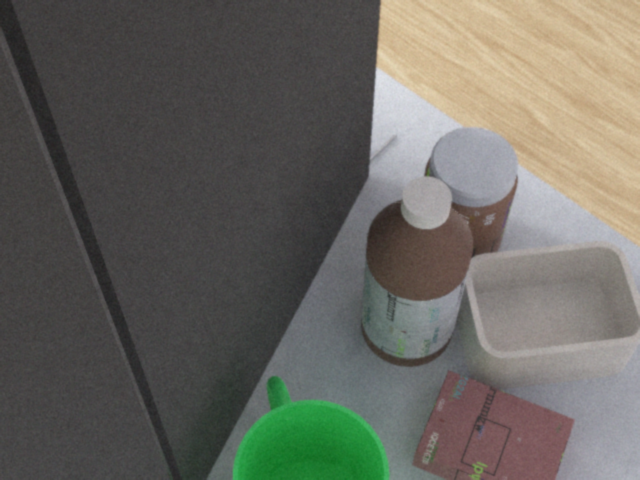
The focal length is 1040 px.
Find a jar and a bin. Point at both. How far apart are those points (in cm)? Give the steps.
Jar: pixel (477, 181), depth ≈ 72.3 cm
Bin: pixel (549, 315), depth ≈ 78.1 cm
Gap in the image plane ≈ 11.6 cm
Depth gap = 78.1 - 72.3 = 5.8 cm
Distance = sqrt(gap in the image plane^2 + depth gap^2) = sqrt(11.6^2 + 5.8^2) = 13.0 cm
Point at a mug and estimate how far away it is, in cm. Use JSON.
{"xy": [309, 442], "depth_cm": 69.0}
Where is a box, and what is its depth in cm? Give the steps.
Pixel: (490, 435)
Edge pixels: (429, 417), (558, 467)
Apparent size = sqrt((558 - 429)^2 + (467 - 417)^2) = 138 px
Physical size ≈ 9.1 cm
Distance from the camera = focal length * physical size / apparent size = 1040 * 9.1 / 138 = 68.6 cm
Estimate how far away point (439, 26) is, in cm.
201.3
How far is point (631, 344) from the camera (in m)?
0.715
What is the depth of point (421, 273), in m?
0.655
